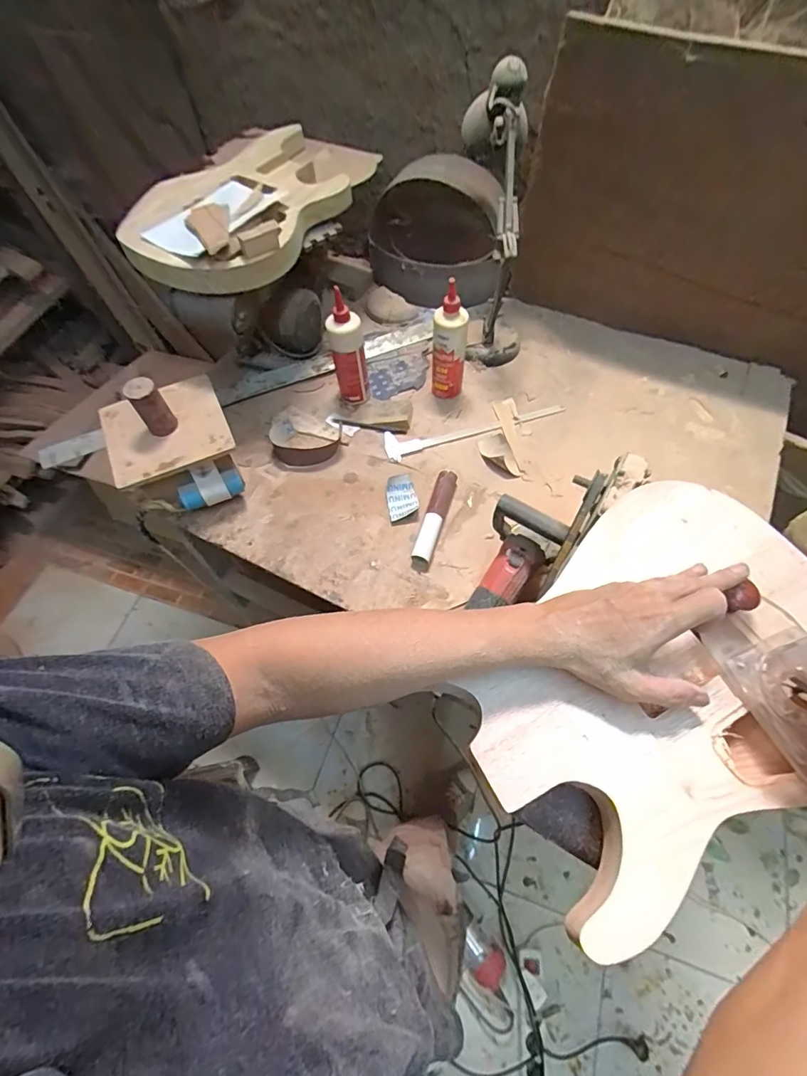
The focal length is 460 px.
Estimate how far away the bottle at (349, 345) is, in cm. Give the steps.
Edge pixels: (336, 285), (353, 404)
Actual size: about 24.8 cm
Apparent size = sqrt((353 - 336)^2 + (404 - 285)^2) = 120 px
Distance from the camera = focal length * actual size / apparent size = 460 * 24.8 / 120 = 95.1 cm
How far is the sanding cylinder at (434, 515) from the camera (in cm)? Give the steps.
Edge pixels: (451, 471), (416, 571)
Actual size: about 19.8 cm
Apparent size = sqrt((451 - 416)^2 + (571 - 471)^2) = 106 px
Distance from the camera = focal length * actual size / apparent size = 460 * 19.8 / 106 = 85.9 cm
